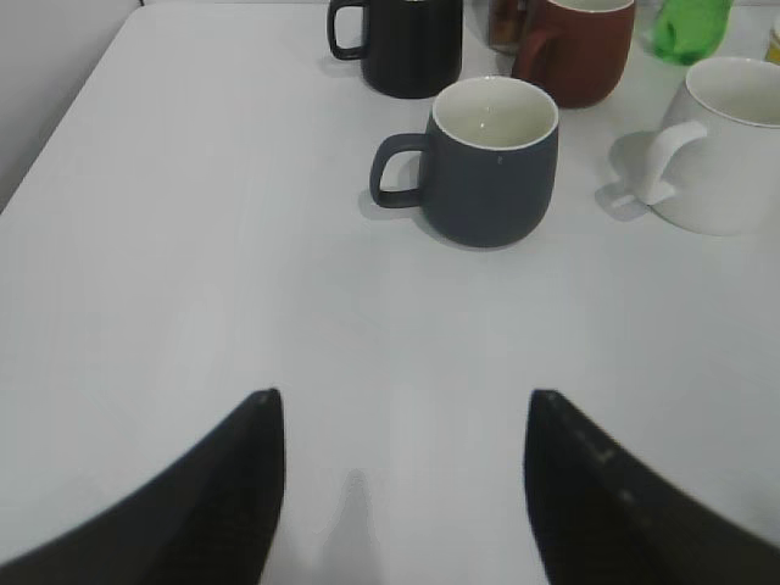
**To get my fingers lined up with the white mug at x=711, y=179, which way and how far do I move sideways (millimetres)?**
198 mm right

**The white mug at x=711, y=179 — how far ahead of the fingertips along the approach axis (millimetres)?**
279 mm

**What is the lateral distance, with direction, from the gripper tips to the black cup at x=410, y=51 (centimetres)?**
1.1 cm right

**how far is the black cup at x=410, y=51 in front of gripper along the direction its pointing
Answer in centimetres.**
42.4 cm

